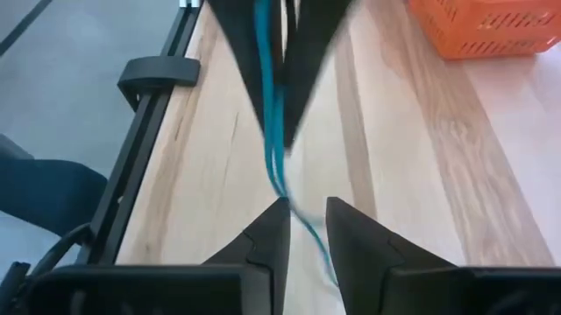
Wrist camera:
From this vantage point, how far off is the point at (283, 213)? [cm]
8.9
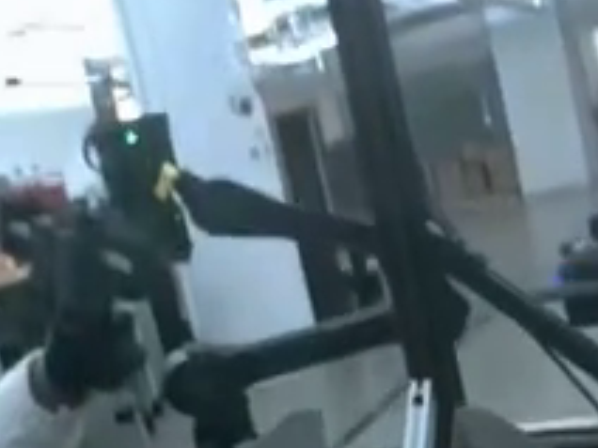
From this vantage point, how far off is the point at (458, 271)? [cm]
77.1
